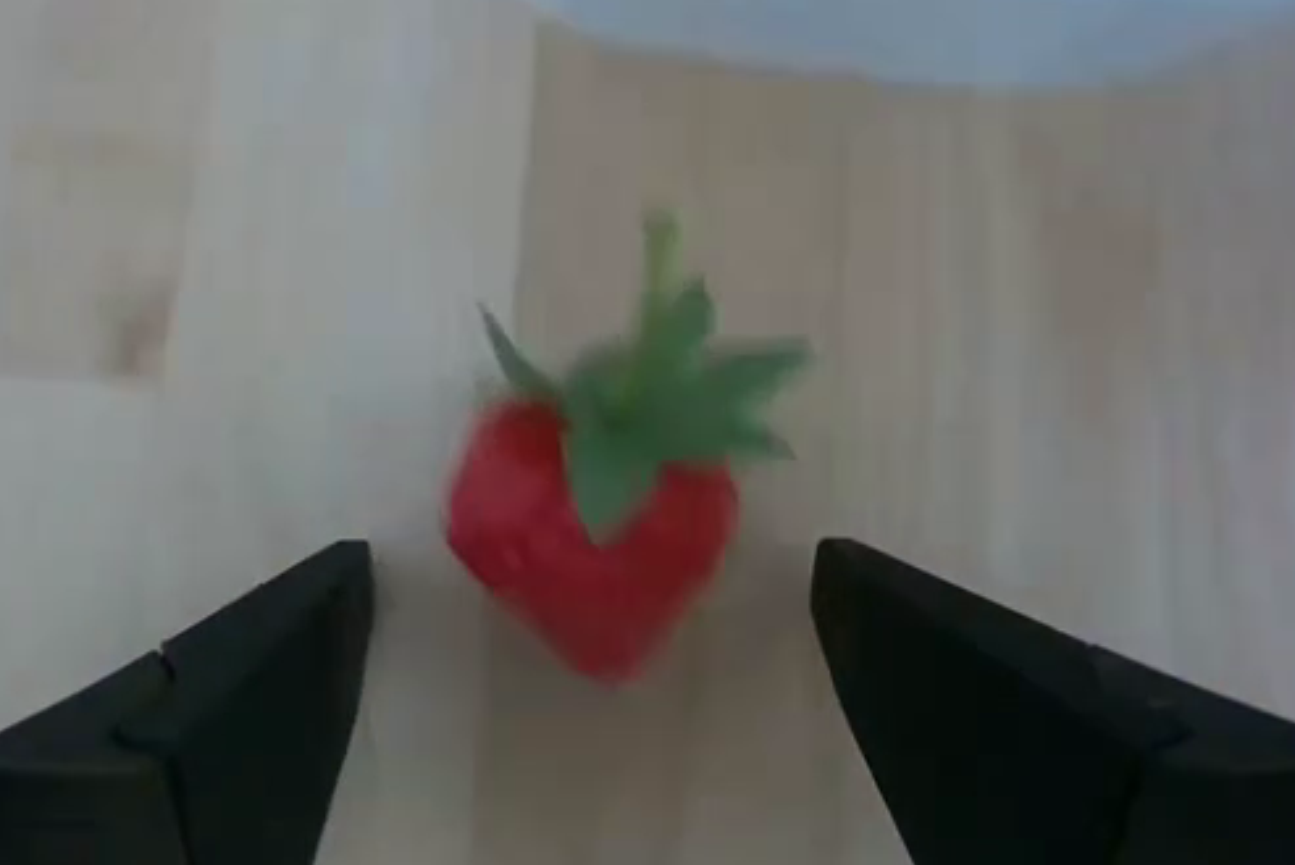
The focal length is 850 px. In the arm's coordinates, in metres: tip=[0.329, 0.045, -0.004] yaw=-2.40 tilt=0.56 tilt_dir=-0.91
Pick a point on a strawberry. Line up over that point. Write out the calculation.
Strawberry: at (594, 490)
Where the gripper would land: (600, 586)
Offset right in the picture ≈ -0.004 m
Offset up in the picture ≈ 0.009 m
Picture right, in the arm's axes = (cos(yaw), sin(yaw)) = (cos(-2.40), sin(-2.40)) = (-0.737, -0.675)
Picture up, in the arm's axes = (-sin(yaw), cos(yaw)) = (0.675, -0.737)
Move = offset right · picture right + offset up · picture up = -0.004 · (-0.737, -0.675) + 0.009 · (0.675, -0.737) = (0.009, -0.004) m
Goal = tip + move = (0.329, 0.045) + (0.009, -0.004) = (0.338, 0.041) m
Length of the move = √(0.009² + (-0.004)²) = 0.010 m
Lined up before moving (within 0.02 m)? 0.010 < 0.02, so yes
